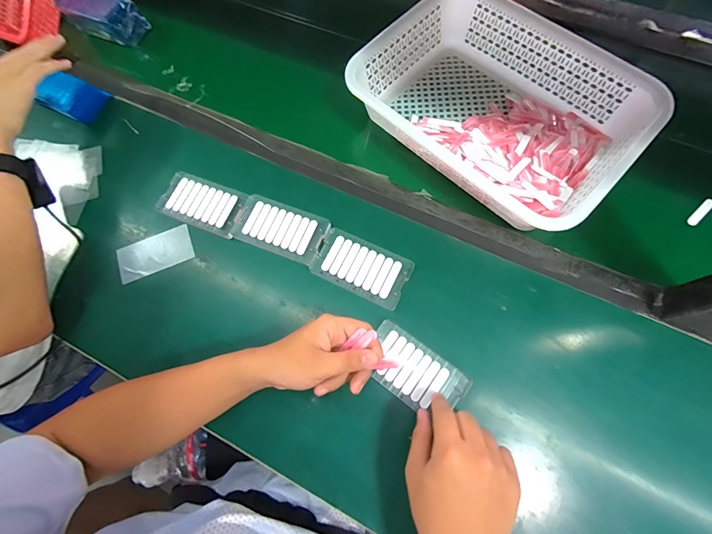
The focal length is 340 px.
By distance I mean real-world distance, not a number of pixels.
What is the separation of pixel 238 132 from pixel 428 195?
0.995ft

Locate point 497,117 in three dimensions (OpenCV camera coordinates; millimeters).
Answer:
(217, -228, 510)

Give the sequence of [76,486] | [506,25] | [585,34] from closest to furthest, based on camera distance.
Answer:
[76,486], [506,25], [585,34]

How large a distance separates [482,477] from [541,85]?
53.7cm

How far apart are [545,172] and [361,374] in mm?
353

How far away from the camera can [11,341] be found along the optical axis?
0.389 m

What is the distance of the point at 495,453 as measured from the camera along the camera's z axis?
0.981ft

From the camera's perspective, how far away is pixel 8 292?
0.368 metres

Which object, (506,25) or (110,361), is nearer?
(110,361)

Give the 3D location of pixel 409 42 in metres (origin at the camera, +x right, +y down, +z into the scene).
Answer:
(0.081, -0.341, 0.508)

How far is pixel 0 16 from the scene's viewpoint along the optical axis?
0.626 metres

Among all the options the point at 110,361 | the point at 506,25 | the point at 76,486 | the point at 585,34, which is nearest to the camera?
the point at 76,486

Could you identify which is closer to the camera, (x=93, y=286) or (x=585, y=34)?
(x=93, y=286)

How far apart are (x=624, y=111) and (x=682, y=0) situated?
73.8cm

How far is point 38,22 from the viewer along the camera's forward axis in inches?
24.13

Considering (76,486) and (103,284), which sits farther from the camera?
(103,284)

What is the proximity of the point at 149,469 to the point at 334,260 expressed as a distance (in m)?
0.383

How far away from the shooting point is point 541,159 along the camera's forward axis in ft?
1.490

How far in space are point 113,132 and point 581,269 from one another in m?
0.723

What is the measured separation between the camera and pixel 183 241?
0.477m

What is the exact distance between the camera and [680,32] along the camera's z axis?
53.2 cm

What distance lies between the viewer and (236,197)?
0.483 metres

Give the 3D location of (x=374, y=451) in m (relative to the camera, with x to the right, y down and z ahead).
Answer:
(0.021, 0.206, 0.378)
